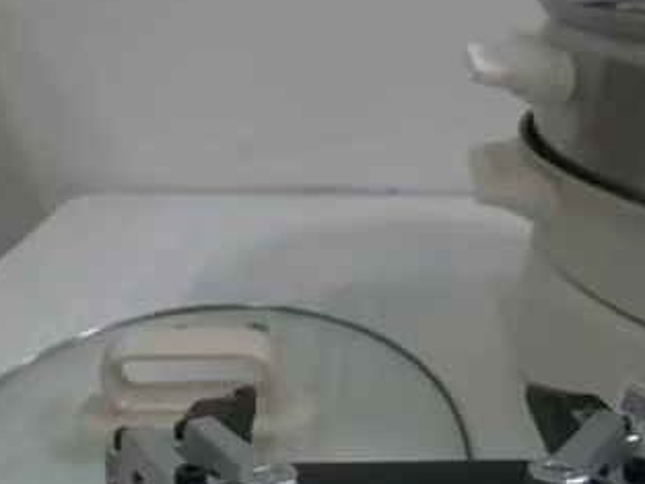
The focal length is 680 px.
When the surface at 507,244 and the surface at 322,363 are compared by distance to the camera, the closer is the surface at 322,363.
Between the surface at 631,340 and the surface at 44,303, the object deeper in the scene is the surface at 44,303.
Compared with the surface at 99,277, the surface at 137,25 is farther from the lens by 4.2 in.
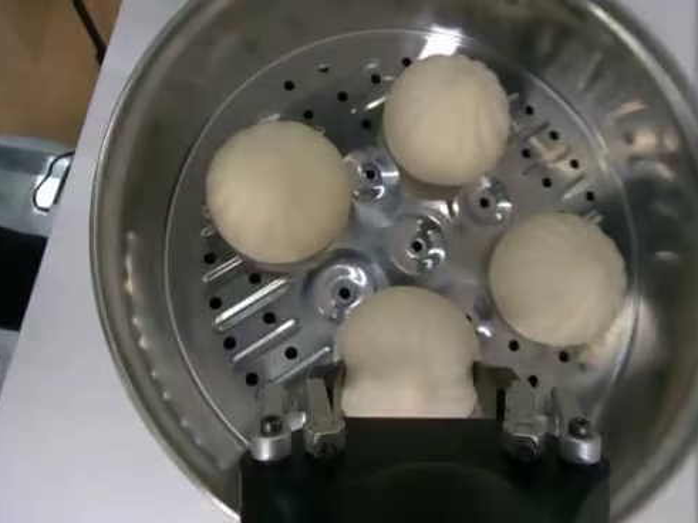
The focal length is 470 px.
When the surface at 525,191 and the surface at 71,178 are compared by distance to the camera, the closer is the surface at 525,191.
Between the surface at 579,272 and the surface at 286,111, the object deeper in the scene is the surface at 286,111.
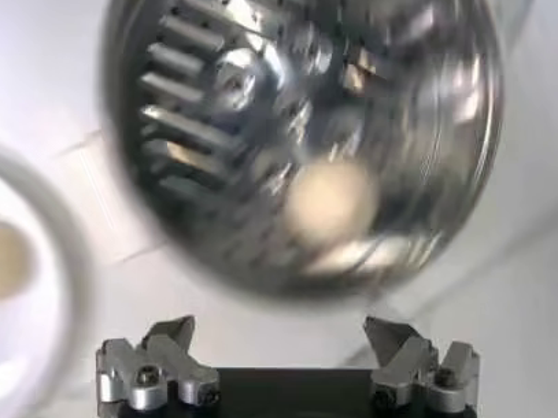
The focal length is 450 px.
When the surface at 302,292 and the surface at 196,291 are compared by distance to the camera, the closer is the surface at 302,292.
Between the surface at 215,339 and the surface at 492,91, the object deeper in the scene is the surface at 215,339.
